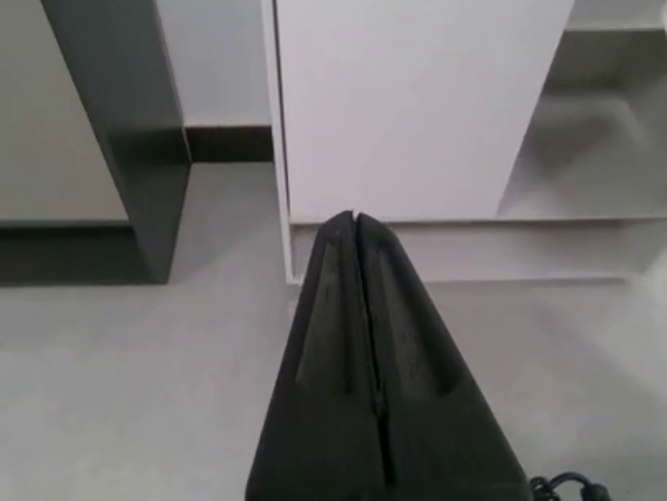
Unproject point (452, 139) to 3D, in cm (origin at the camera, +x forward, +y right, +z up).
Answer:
(52.7, 11.4, 10.7)

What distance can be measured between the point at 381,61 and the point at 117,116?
282 millimetres

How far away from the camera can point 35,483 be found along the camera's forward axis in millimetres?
556

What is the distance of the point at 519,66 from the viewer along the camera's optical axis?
0.47m

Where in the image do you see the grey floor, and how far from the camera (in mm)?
(33,396), 619 mm

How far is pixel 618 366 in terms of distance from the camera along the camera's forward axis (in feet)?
2.15

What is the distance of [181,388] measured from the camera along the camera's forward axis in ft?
2.06

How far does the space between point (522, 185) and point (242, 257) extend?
14.79 inches

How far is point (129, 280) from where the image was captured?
2.319 feet

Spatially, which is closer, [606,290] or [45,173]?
[45,173]

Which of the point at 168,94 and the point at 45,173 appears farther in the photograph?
the point at 168,94

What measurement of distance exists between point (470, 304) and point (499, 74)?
0.32 metres

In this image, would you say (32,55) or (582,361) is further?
(582,361)

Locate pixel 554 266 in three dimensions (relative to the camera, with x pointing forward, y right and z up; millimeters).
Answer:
(708, 285, -21)

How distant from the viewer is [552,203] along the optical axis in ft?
2.05

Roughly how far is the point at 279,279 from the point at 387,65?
34.9 cm

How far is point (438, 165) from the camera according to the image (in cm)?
55.3

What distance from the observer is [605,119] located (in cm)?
70.4
